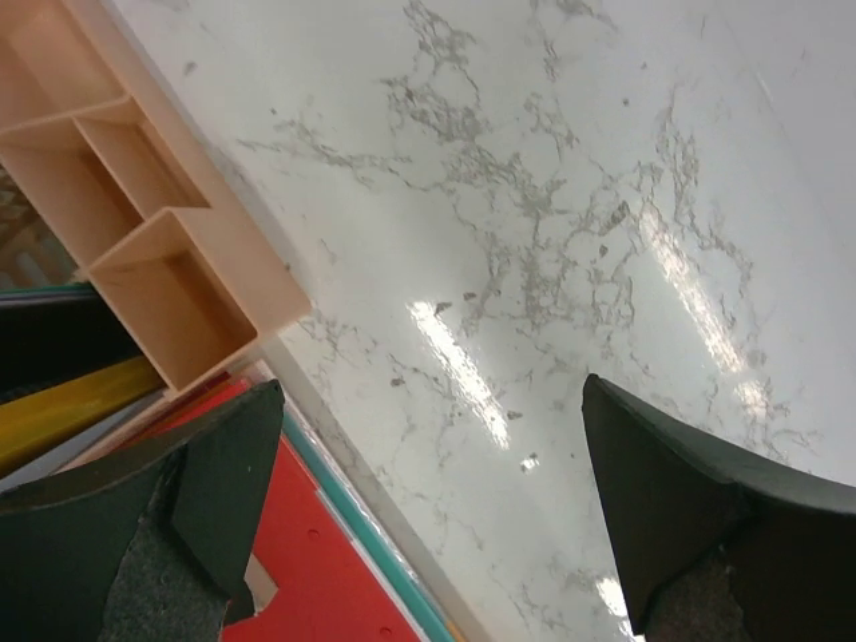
(1) Sliding a ruler held flat across the picture from its top edge downward, which of the bare marble or the red plastic folder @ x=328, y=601 does the ruler reach first?
a. the bare marble b. the red plastic folder
Solution: a.
(2) Scanning upward from the bottom edge of the image, which of the red plastic folder or the bare marble do you hit first?
a. the bare marble b. the red plastic folder
Solution: b.
(3) Would a block dropped immediately to the image-right of the bare marble crowd the space between the bare marble and the red plastic folder?
a. no b. yes
Solution: a.
(4) To pass between the bare marble and the red plastic folder without going around either, which side of the bare marble should the fingers skim past, right or left?
a. left b. right
Solution: a.
